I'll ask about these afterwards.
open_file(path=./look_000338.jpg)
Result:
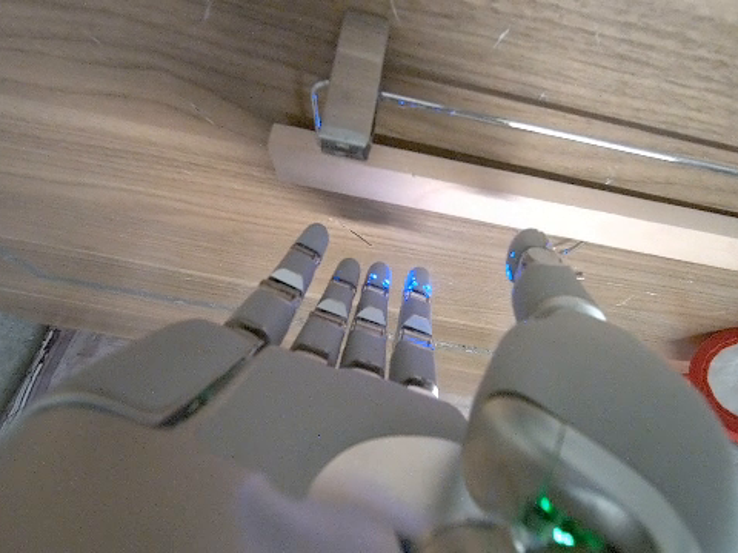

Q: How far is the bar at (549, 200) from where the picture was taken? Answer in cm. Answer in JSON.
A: {"answer_cm": 16.6}
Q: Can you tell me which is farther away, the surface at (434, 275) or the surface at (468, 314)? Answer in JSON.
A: {"answer": "surface at (468, 314)"}
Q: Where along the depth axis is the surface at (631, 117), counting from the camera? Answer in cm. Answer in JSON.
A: {"answer_cm": 14.1}
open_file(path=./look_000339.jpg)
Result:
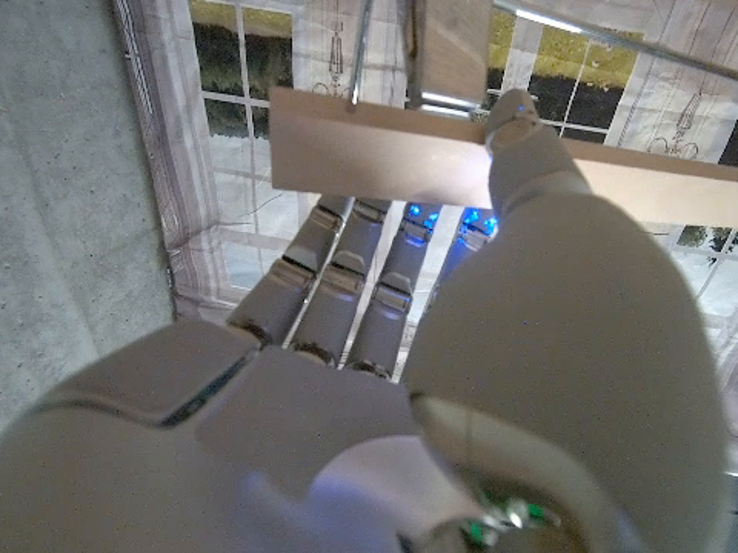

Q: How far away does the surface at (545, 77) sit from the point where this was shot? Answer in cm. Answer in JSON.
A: {"answer_cm": 52.3}
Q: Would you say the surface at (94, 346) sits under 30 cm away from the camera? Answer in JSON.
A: {"answer": false}
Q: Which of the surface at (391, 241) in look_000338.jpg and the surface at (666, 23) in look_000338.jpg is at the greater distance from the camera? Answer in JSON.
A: {"answer": "surface at (391, 241) in look_000338.jpg"}
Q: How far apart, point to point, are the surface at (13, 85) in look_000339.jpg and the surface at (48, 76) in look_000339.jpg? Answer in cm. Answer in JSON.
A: {"answer_cm": 5.5}
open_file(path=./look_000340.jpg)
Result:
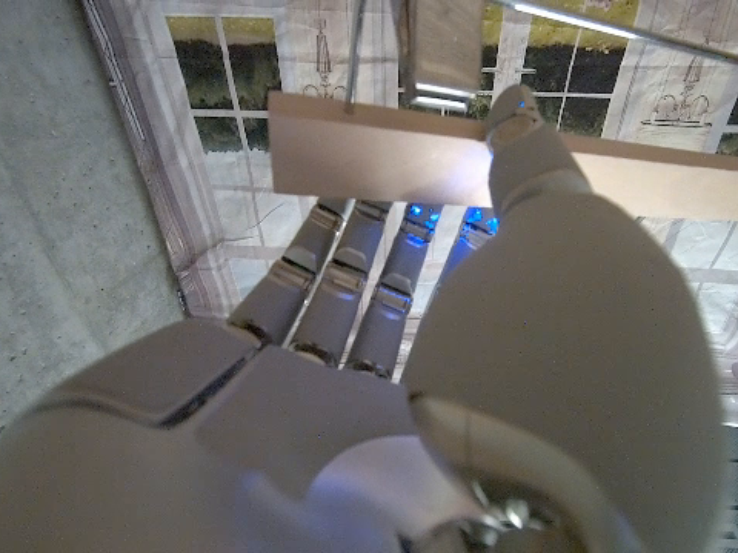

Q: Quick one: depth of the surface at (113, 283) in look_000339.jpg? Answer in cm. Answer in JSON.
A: {"answer_cm": 74.2}
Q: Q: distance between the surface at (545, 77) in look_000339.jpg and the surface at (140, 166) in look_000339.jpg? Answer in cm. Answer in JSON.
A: {"answer_cm": 78.9}
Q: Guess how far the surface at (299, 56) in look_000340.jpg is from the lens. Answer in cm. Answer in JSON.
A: {"answer_cm": 56.2}
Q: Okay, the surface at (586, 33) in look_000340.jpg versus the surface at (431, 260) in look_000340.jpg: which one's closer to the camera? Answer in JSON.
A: {"answer": "surface at (586, 33) in look_000340.jpg"}
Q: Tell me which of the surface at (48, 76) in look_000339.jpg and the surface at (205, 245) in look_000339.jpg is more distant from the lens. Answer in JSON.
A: {"answer": "surface at (205, 245) in look_000339.jpg"}
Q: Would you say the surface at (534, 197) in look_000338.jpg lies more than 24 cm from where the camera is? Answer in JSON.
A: {"answer": false}
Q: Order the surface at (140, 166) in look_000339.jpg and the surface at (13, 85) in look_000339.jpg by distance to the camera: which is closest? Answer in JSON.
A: {"answer": "surface at (13, 85) in look_000339.jpg"}
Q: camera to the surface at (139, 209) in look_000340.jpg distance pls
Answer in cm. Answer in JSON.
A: {"answer_cm": 76.2}
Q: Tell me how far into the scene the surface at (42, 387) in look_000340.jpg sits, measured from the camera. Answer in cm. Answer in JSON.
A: {"answer_cm": 58.0}
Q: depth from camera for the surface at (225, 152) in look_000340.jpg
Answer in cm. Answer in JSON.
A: {"answer_cm": 66.1}
